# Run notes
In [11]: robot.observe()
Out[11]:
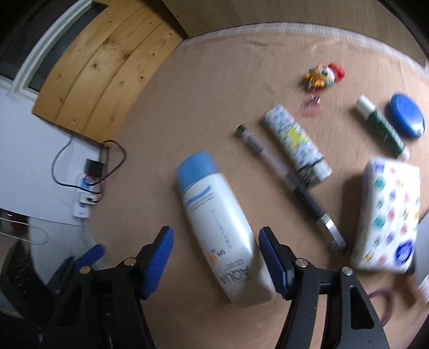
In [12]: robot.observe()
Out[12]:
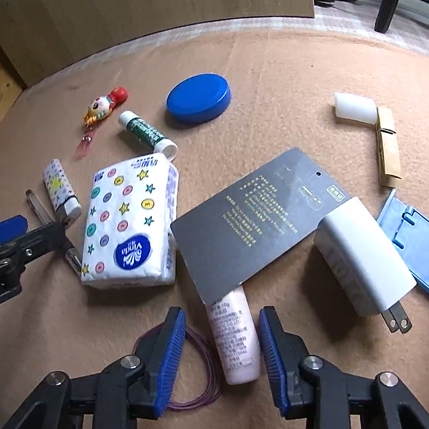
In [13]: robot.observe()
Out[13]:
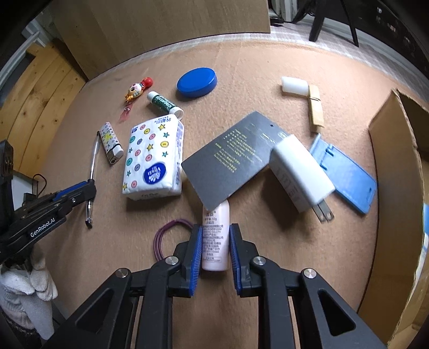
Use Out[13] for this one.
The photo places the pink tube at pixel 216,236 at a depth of 10.7 cm.
